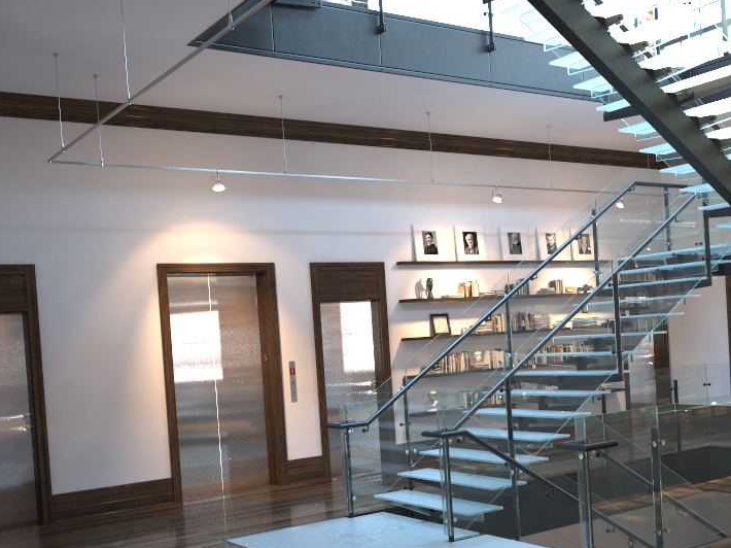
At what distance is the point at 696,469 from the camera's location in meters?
6.74

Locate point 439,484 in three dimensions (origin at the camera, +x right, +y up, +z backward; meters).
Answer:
(0.71, -2.04, -8.71)

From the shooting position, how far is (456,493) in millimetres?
7430

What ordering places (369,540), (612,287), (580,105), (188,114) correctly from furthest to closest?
(580,105), (188,114), (612,287), (369,540)

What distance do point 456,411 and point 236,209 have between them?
4532 millimetres

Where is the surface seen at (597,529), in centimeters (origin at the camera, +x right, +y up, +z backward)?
(160, -176, -611)

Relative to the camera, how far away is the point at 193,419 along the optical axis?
35.0 ft

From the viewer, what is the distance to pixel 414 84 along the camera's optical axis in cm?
1003

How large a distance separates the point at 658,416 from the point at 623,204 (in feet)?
16.7

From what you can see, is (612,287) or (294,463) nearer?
(612,287)

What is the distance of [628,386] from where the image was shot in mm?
11062

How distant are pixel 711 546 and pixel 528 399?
2.06 metres

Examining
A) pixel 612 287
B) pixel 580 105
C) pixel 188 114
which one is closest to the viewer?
pixel 612 287

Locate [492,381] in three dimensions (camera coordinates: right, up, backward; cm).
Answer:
(110, -93, -784)

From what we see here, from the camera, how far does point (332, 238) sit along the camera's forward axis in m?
11.6

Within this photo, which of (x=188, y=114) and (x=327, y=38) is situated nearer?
(x=327, y=38)

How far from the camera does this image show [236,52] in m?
8.59

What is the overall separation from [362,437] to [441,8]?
459 cm

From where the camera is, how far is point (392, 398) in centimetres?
895

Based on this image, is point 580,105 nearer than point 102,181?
No

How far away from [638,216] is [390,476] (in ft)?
15.6

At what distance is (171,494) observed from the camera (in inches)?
399

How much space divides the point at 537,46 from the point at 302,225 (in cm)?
347
